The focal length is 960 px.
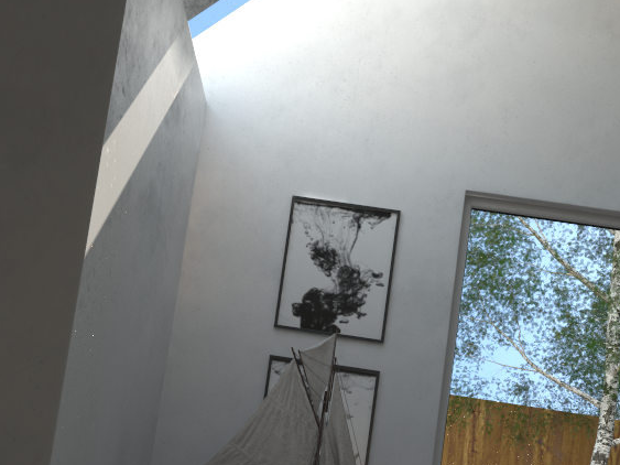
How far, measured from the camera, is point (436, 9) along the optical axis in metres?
4.44

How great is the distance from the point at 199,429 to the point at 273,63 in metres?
1.65

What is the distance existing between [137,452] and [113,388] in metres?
0.71

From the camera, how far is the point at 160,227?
3.46 m

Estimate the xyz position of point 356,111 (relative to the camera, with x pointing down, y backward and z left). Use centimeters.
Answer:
(-52, -433, -21)

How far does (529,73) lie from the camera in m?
4.39

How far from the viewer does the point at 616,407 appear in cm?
417

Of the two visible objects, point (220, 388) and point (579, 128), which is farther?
point (579, 128)

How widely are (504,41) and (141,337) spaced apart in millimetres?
2172

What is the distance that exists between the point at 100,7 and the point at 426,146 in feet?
6.91

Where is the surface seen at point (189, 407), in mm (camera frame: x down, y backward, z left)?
(743, -4033, 518)

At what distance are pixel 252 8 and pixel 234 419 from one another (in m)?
1.83

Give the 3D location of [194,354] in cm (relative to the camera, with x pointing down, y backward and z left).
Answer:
(52, -408, 50)

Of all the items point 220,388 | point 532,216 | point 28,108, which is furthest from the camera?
point 532,216

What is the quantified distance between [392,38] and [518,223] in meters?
0.98

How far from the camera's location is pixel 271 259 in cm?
418

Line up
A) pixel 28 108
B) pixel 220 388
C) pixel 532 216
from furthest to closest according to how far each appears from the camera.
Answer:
1. pixel 532 216
2. pixel 220 388
3. pixel 28 108

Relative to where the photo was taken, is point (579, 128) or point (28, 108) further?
point (579, 128)

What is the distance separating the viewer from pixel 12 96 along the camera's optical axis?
2.42 meters

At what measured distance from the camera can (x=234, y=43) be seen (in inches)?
173

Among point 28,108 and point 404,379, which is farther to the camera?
point 404,379

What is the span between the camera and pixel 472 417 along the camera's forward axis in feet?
13.6

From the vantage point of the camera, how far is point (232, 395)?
13.3ft
